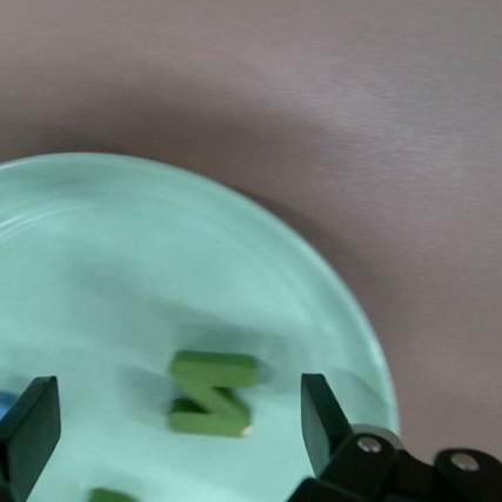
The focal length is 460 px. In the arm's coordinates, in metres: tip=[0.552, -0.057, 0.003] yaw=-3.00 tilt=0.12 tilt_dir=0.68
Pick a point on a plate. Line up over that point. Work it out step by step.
Plate: at (80, 267)
Going straight down, the gripper lands at: (180, 384)
Error right in the image: about -0.036 m
Error up in the image: about 0.043 m
Image right, in the arm's axes = (cos(yaw), sin(yaw)) = (cos(-3.00), sin(-3.00)) = (-0.990, -0.141)
Image up, in the arm's axes = (-sin(yaw), cos(yaw)) = (0.141, -0.990)
Move = error right * image right + error up * image up = -0.036 * (-0.990, -0.141) + 0.043 * (0.141, -0.990) = (0.042, -0.037) m
New position = tip + move = (0.552, -0.057) + (0.042, -0.037) = (0.594, -0.094) m
Distance to move = sqrt(0.042^2 + (-0.037)^2) = 0.056 m
Lined up before the move (within 0.02 m)? 0.056 >= 0.02, so no
